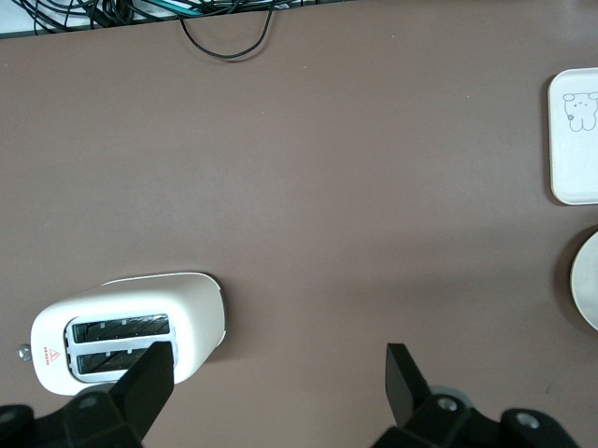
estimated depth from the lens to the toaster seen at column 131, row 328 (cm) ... 52
